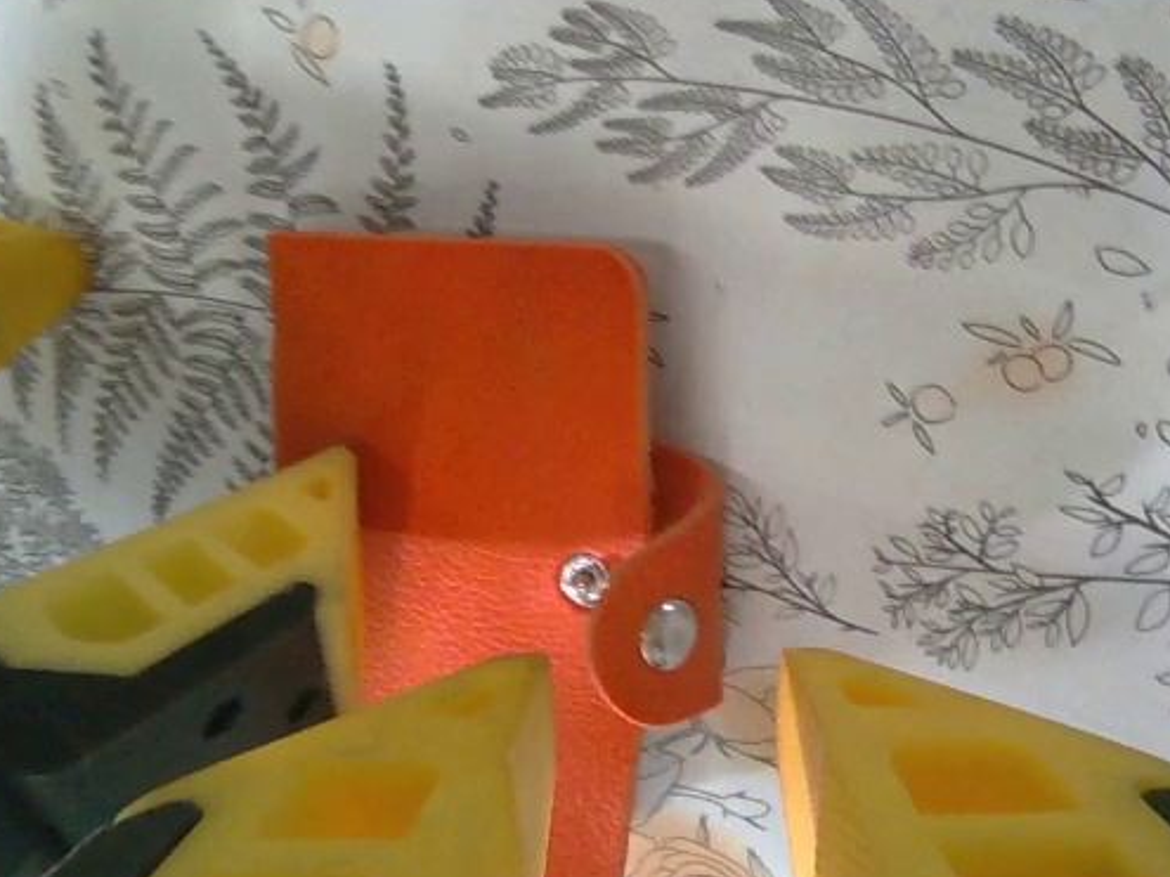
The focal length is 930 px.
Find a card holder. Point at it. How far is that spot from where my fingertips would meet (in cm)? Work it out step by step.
Where the fingertips would meet: pixel (666, 696), depth ~ 9.3 cm
Card holder: pixel (471, 419), depth ~ 14.7 cm
Ahead = object depth - fingertip depth = 14.7 - 9.3 = 5.4 cm
Right of the fingertips ~ -3.0 cm
Down from the fingertips ~ -2.4 cm
Straight-line distance = sqrt(ahead**2 + right**2 + down**2) = sqrt(5.4**2 + (-3.0)**2 + (-2.4)**2) = 6.6 cm
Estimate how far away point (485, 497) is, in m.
0.148
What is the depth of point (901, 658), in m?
0.137
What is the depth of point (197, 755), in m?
0.110
